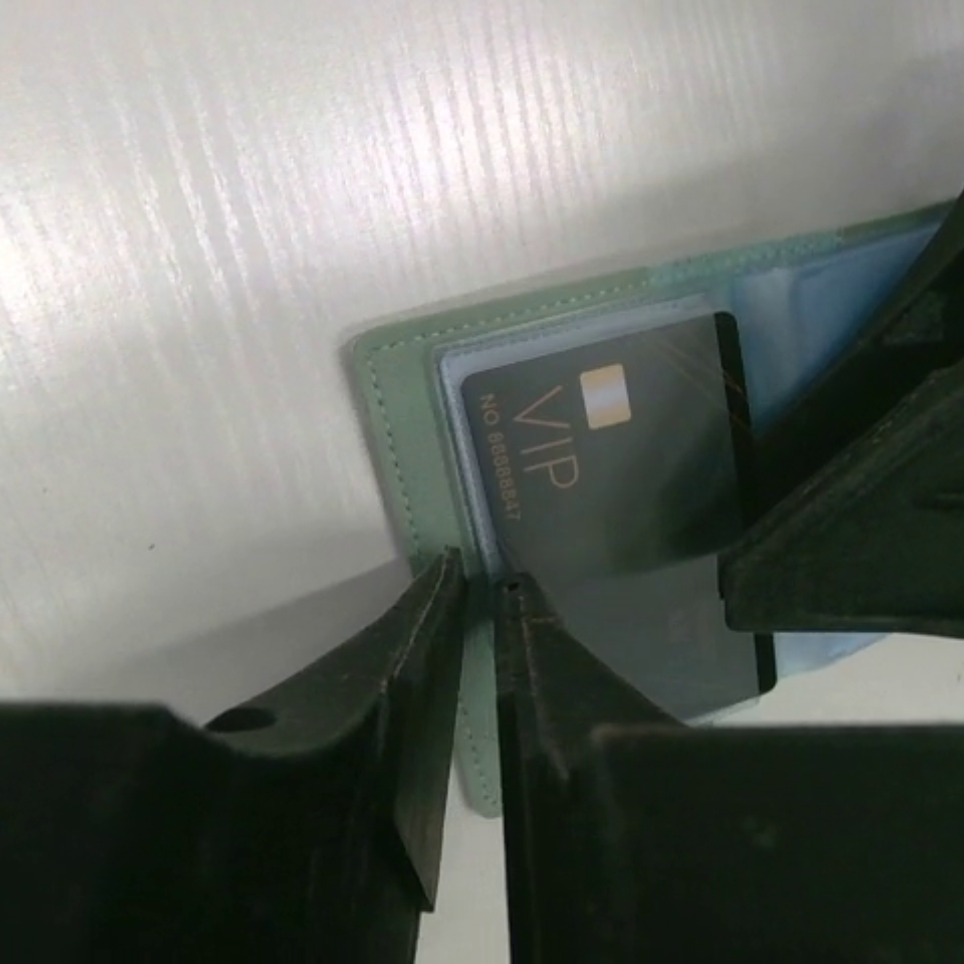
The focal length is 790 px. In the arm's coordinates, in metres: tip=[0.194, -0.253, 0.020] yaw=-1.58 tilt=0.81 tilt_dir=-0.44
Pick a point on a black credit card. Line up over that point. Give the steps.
Black credit card: at (623, 501)
Spot straight below the gripper: (468, 585)
Gap right in the picture ≈ 0.031 m
Gap up in the picture ≈ 0.015 m
Picture right, in the arm's axes = (cos(yaw), sin(yaw)) = (cos(-1.58), sin(-1.58)) = (-0.009, -1.000)
Picture up, in the arm's axes = (-sin(yaw), cos(yaw)) = (1.000, -0.009)
Move = gap right × picture right + gap up × picture up = 0.031 × (-0.009, -1.000) + 0.015 × (1.000, -0.009) = (0.015, -0.031) m
New position = tip + move = (0.194, -0.253) + (0.015, -0.031) = (0.209, -0.284) m
Length of the move = √(0.015² + (-0.031)²) = 0.034 m
Already lined up (within 0.02 m)? 0.034 ≥ 0.02, so no
